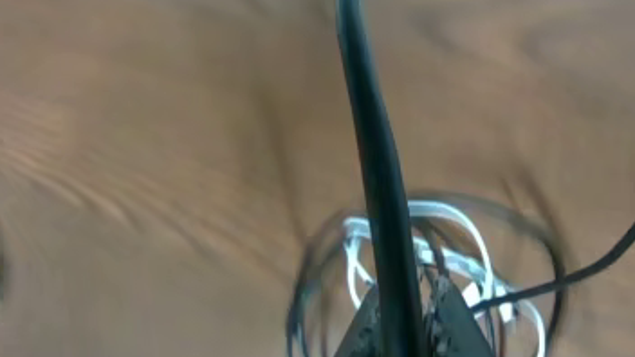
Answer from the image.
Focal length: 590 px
depth check: the point at 46,255 vs the point at 480,172, which is farther
Answer:
point at 46,255
Of the point at 567,60 and the point at 260,184, which sits deeper in the scene?
Answer:
point at 260,184
Quick sanity check: the point at 587,312 more than 86 centimeters out from the camera?
Answer:
no
How much distance lies between the point at 98,305 and the point at 150,82, point to point (centimeters)? Leave out the unit.
Answer:
21.4
What's the distance from my viewpoint to the point at 98,305 (centimeters)? Leave out the unit.
Answer:
56.0
Estimate the camera's range to the point at 150,82. Use centimeters. Leave out the unit.
Answer:
60.6
The point at 480,172 to the point at 46,255, how far (centimeters)? Leave out the unit.
Answer:
41.6
